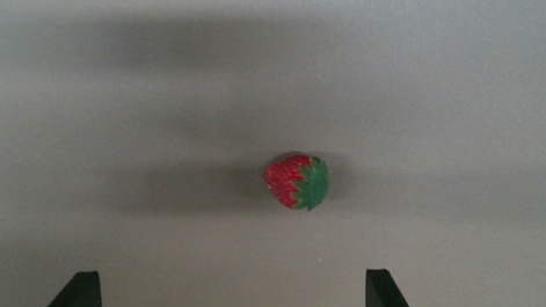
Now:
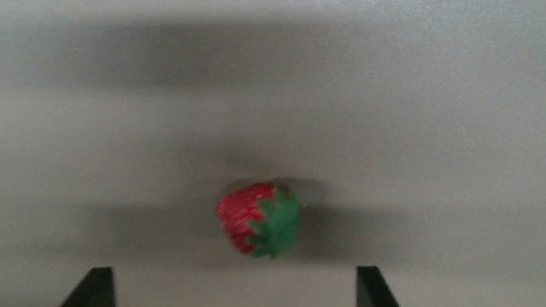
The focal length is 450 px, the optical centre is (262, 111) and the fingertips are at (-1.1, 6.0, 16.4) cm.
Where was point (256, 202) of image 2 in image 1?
[298, 168]
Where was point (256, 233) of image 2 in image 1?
[299, 191]
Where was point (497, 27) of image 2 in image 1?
[497, 21]
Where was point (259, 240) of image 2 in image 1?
[300, 196]
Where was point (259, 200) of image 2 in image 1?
[300, 167]
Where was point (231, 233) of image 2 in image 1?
[277, 191]
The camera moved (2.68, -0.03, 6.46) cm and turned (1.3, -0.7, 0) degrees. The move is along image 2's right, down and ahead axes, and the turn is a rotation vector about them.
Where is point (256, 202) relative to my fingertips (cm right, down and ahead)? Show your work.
Same point in image 1: (298, 168)
Lens distortion: small
Corrected for the turn = (298, 168) rotated by (-1.3, 0.7, 0) degrees = (304, 178)
Parallax in x = 304 - 256 = 48 px
Pixels from centre = 304 - 262 = 42 px
Depth = (focal length * move right - pixels from centre * move ahead) / parallax = (450 * 2.68 - 42 * 6.46) / 48 = (1206 - 271.32) / 48 = 934.68 / 48 = 19.5 cm
Right of the camera = (x - centre x) * depth / focal length = (256 - 262) * 19.5 / 450 = -0.3 cm
Down from the camera = (y - centre y) * depth / focal length = (202 - 111) * 19.5 / 450 = 3.9 cm
Offset = (right, down, depth) - fingertips = (-0.3, 3.9, 19.5) - (-1.1, 6.0, 16.4) = (0.8, -2.1, 3.1) cm
Would the fingertips close on that exact spot? no
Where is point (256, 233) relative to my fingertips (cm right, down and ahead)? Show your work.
Same point in image 1: (299, 191)
Lens distortion: small
Corrected for the turn = (299, 191) rotated by (-1.3, 0.7, 0) degrees = (305, 202)
Parallax in x = 305 - 256 = 49 px
Pixels from centre = 305 - 262 = 43 px
Depth = (focal length * move right - pixels from centre * move ahead) / parallax = (450 * 2.68 - 43 * 6.46) / 49 = (1206 - 277.78) / 49 = 928.22 / 49 = 18.9 cm
Right of the camera = (x - centre x) * depth / focal length = (256 - 262) * 18.9 / 450 = -0.3 cm
Down from the camera = (y - centre y) * depth / focal length = (233 - 111) * 18.9 / 450 = 5.1 cm
Offset = (right, down, depth) - fingertips = (-0.3, 5.1, 18.9) - (-1.1, 6.0, 16.4) = (0.8, -0.9, 2.5) cm
Would the fingertips close on that exact spot? no
